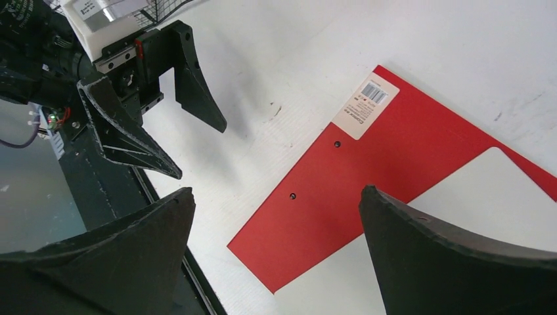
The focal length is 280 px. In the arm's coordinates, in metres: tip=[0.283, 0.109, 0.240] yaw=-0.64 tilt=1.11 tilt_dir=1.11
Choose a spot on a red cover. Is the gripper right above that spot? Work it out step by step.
Red cover: at (420, 142)
Where the gripper would land: (335, 206)
Offset right in the picture ≈ 0.101 m
Offset up in the picture ≈ 0.072 m
Picture right, in the arm's axes = (cos(yaw), sin(yaw)) = (cos(-0.64), sin(-0.64)) = (0.802, -0.597)
Picture up, in the arm's axes = (-sin(yaw), cos(yaw)) = (0.597, 0.802)
Move = offset right × picture right + offset up × picture up = 0.101 × (0.802, -0.597) + 0.072 × (0.597, 0.802) = (0.124, -0.003) m
New position = tip + move = (0.283, 0.109) + (0.124, -0.003) = (0.407, 0.106) m
Length of the move = √(0.124² + (-0.003)²) = 0.124 m
Lined up (within 0.02 m)? 0.124 ≥ 0.02, so no
